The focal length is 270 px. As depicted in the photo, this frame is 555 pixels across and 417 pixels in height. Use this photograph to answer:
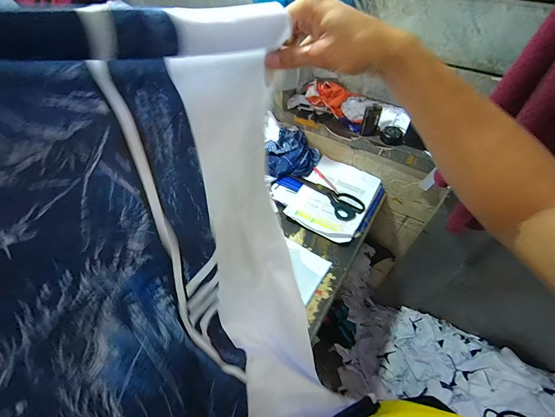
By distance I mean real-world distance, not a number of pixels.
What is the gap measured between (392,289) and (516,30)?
0.960m

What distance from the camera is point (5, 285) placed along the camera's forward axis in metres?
0.174

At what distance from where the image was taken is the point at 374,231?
1.099 m

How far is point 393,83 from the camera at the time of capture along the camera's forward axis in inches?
11.13

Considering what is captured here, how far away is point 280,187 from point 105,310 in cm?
69.6

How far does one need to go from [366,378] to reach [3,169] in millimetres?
1387

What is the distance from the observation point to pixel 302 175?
90.1 cm

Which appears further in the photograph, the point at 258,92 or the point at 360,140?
the point at 360,140

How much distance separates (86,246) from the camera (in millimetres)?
207

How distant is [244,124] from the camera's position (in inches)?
12.25

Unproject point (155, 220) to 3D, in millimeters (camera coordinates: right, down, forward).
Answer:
(-116, 12, 255)

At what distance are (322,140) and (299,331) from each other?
0.632 metres

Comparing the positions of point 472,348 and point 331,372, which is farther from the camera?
point 331,372

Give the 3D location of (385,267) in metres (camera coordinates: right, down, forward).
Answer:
(0.482, 0.263, 1.201)

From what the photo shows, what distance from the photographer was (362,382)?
1183 mm

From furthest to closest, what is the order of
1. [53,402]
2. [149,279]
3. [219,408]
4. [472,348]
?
[472,348] > [219,408] > [149,279] > [53,402]

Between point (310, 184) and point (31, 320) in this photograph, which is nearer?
point (31, 320)

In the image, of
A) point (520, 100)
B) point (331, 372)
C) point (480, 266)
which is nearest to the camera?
point (520, 100)

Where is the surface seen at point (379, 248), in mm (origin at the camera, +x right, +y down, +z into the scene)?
(429, 167, 1130)

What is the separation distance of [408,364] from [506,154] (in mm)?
1083

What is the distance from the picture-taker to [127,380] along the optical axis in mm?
258

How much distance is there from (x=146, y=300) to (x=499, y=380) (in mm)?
1197

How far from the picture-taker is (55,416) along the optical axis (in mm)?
191
